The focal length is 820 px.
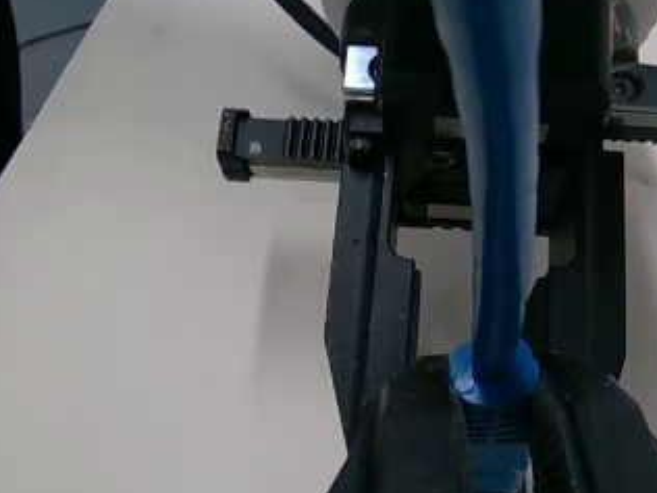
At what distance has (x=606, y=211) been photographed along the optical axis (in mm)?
133

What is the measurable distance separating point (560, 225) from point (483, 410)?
61mm

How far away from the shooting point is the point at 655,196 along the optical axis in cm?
20.1

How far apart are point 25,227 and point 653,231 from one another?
6.00 inches

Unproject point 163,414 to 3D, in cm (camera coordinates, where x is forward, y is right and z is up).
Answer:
(16.7, -3.3, -3.4)

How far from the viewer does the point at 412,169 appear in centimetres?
14.5

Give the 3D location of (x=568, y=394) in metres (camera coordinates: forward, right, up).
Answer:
(0.078, 0.023, -0.014)

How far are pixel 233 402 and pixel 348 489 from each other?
0.329ft

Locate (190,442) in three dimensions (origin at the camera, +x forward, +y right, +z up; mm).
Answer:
(162, -27, -38)

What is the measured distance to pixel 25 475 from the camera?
16.1cm

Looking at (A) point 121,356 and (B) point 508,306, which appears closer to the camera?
(B) point 508,306

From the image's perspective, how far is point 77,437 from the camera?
0.542ft

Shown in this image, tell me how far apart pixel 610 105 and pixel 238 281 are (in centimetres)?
9.3

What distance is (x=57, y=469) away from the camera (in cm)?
16.1

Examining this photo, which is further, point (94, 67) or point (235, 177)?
point (94, 67)

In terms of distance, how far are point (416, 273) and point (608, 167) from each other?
0.037m

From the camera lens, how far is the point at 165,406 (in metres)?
0.168

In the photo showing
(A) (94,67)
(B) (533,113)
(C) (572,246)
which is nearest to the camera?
(B) (533,113)

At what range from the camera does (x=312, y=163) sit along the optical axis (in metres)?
0.158

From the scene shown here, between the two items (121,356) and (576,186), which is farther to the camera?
(121,356)

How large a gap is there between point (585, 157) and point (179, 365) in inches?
3.64

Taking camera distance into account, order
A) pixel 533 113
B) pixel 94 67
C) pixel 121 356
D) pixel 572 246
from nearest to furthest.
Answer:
pixel 533 113 < pixel 572 246 < pixel 121 356 < pixel 94 67

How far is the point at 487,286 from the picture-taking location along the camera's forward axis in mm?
74
